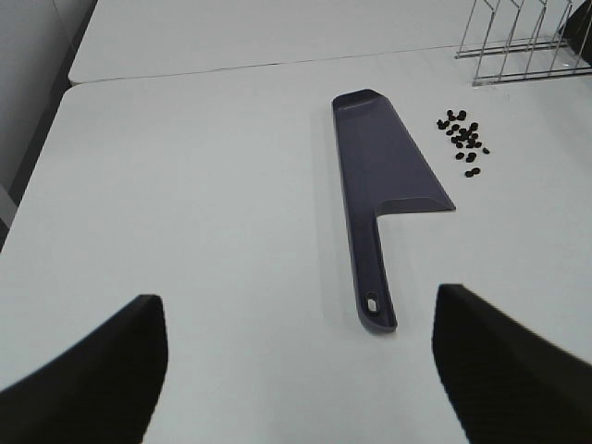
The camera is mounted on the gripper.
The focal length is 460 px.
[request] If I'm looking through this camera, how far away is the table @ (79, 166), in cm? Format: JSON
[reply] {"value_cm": 51.4}
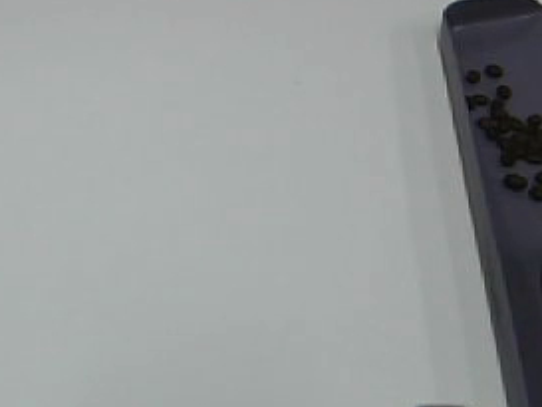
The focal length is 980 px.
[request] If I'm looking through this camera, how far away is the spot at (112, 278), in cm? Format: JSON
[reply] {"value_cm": 44.1}
